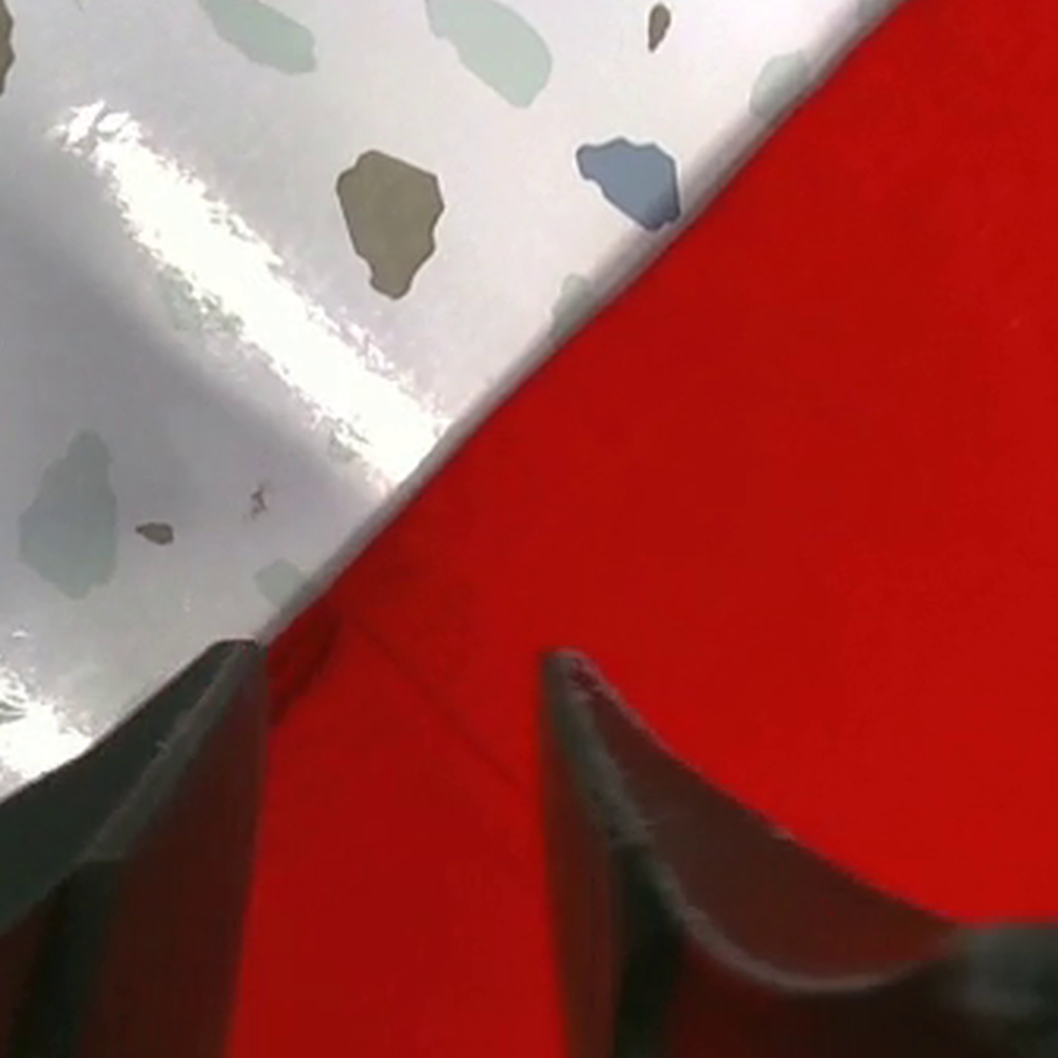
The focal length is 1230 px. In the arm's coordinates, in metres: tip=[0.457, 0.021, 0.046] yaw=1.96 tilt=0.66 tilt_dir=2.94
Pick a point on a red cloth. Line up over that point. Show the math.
Red cloth: at (993, 495)
Going straight down, the gripper lands at: (310, 569)
Offset right in the image ≈ 0.131 m
Offset up in the image ≈ -0.006 m (as if seen from straight overhead; perspective puts the point's pixel above the landing spot)
Image right, in the arm's axes = (cos(yaw), sin(yaw)) = (cos(1.96), sin(1.96)) = (-0.379, 0.925)
Image up, in the arm's axes = (-sin(yaw), cos(yaw)) = (-0.925, -0.379)
Move = offset right · image right + offset up · image up = 0.131 · (-0.379, 0.925) + (-0.006) · (-0.925, -0.379) = (-0.044, 0.123) m
Goal = tip + move = (0.457, 0.021) + (-0.044, 0.123) = (0.413, 0.144) m
Length of the move = √((-0.044)² + 0.123²) = 0.131 m
Lined up before the move (within 0.02 m)? 0.131 ≥ 0.02, so no
